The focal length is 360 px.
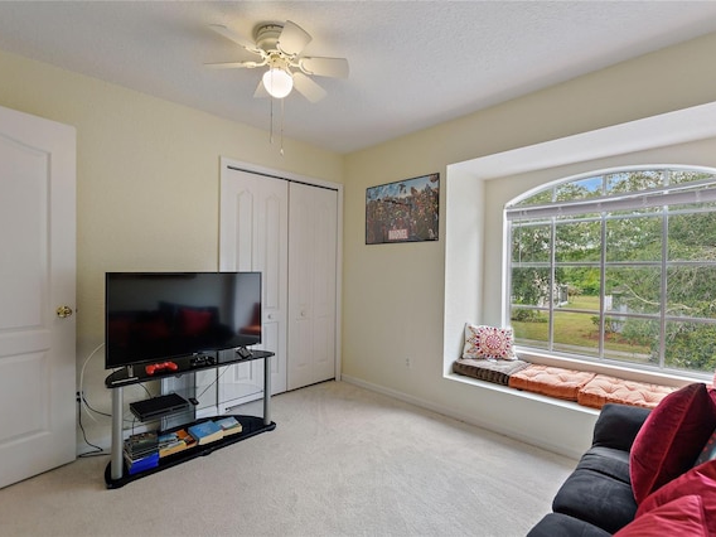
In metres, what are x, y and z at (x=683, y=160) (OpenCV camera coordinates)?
(2.47, -0.82, 2.65)

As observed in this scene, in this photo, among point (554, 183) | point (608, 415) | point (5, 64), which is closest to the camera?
point (608, 415)

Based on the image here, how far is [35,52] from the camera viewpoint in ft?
7.56

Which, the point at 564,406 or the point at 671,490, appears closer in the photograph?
the point at 671,490

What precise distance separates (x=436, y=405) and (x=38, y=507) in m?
2.82

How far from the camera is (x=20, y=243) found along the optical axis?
7.30 feet

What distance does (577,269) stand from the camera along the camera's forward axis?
326 cm

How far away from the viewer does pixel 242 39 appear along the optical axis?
6.12ft

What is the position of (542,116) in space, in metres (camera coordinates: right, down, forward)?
(1.38, -1.13, 2.63)

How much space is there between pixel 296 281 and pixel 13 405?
2.26 meters

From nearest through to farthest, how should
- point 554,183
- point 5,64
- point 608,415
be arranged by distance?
point 608,415, point 5,64, point 554,183

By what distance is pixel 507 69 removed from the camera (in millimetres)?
2361

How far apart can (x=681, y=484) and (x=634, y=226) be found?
252 cm

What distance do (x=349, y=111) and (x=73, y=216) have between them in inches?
85.2

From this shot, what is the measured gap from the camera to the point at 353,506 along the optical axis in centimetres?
200

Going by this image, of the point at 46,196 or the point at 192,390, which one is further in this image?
the point at 192,390

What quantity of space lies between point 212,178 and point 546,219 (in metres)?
3.15

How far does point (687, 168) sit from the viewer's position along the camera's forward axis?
265 centimetres

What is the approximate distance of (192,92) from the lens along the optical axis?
2793mm

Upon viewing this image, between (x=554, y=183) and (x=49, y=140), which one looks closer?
(x=49, y=140)

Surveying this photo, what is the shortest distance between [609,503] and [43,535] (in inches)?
101

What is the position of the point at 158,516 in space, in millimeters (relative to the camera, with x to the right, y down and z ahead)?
(-1053, 1309, 1911)

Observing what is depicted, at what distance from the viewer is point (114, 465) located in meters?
2.16
